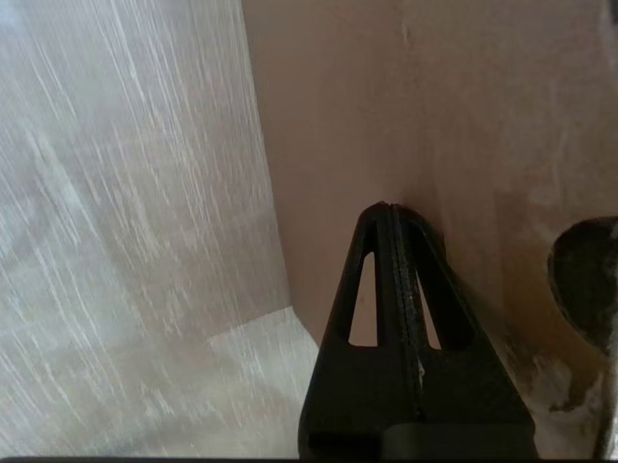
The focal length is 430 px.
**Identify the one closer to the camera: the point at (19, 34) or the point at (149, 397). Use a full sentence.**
Of the point at (19, 34) and the point at (149, 397), the one in front from the camera's view is the point at (19, 34).

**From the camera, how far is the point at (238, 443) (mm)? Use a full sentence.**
From the lens, the point at (238, 443) is about 382 mm away.

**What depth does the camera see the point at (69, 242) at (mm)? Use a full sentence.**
The point at (69, 242) lies at roughly 226 mm from the camera.

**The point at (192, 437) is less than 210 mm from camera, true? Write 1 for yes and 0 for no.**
0

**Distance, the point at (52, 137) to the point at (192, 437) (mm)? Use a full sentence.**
As the crow flies, the point at (52, 137) to the point at (192, 437) is 253 mm.

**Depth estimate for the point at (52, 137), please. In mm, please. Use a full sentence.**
The estimated depth of the point at (52, 137) from the camera is 201 mm.

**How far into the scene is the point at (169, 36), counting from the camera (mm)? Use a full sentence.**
The camera sees the point at (169, 36) at a depth of 207 mm.

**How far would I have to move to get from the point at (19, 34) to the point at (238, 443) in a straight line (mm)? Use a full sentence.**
The point at (19, 34) and the point at (238, 443) are 337 mm apart.

